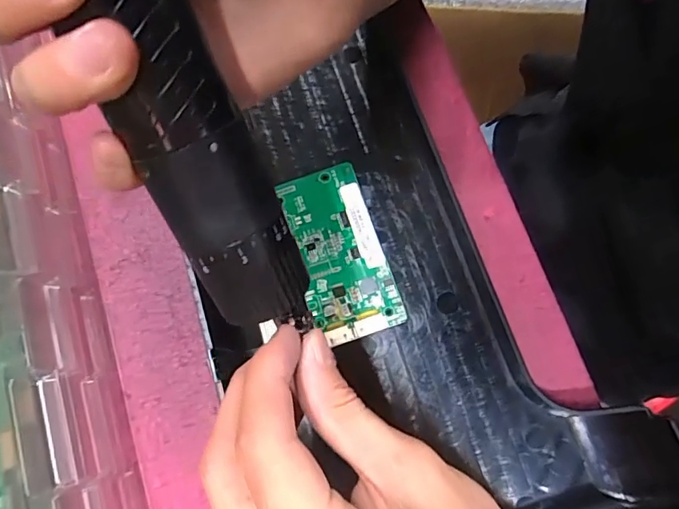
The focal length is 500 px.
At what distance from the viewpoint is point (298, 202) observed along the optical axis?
28.2 centimetres

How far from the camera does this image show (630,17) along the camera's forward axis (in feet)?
0.921

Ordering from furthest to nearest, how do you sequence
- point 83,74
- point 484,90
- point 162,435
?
1. point 484,90
2. point 162,435
3. point 83,74

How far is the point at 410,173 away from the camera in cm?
28.7

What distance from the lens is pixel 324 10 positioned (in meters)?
0.175

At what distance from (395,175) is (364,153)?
2.2 cm

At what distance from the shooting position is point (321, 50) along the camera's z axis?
180 millimetres

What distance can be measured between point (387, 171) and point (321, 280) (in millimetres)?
74

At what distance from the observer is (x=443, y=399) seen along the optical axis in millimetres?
256

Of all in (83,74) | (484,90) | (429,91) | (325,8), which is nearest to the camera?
(83,74)

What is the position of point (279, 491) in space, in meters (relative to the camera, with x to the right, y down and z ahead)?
(-0.016, 0.062, 0.131)

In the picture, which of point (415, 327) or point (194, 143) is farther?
point (415, 327)

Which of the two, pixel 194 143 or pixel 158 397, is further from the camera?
pixel 158 397

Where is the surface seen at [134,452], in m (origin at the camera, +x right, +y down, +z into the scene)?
(-0.109, 0.105, 0.266)

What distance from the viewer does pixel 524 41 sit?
596mm

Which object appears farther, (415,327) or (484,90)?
(484,90)

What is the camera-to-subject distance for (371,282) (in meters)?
0.267

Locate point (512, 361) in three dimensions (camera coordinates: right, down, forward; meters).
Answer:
(0.088, 0.054, 0.256)

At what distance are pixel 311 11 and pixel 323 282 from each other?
0.453 feet

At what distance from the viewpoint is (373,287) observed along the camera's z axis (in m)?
0.267

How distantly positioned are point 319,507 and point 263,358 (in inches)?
1.90

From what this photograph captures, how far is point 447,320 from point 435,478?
11.8 cm

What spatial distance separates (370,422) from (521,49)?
572mm
